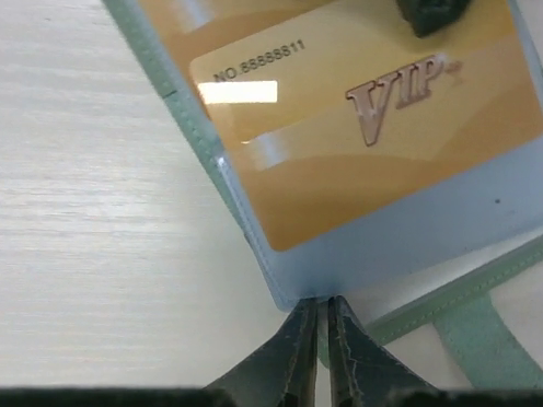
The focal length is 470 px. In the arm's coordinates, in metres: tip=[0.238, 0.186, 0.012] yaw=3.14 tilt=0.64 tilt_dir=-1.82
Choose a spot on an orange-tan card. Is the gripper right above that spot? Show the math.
Orange-tan card: at (358, 109)
Spot straight below the gripper: (317, 297)
Error right in the picture ≈ 0.008 m
Error up in the picture ≈ 0.058 m
Picture right, in the arm's axes = (cos(yaw), sin(yaw)) = (cos(3.14), sin(3.14)) = (-1.000, 0.002)
Picture up, in the arm's axes = (-sin(yaw), cos(yaw)) = (-0.002, -1.000)
Move = error right × picture right + error up × picture up = 0.008 × (-1.000, 0.002) + 0.058 × (-0.002, -1.000) = (-0.008, -0.058) m
Goal = tip + move = (0.238, 0.186) + (-0.008, -0.058) = (0.230, 0.128) m
Length of the move = √((-0.008)² + (-0.058)²) = 0.059 m
Lined up (within 0.02 m)? 0.059 ≥ 0.02, so no
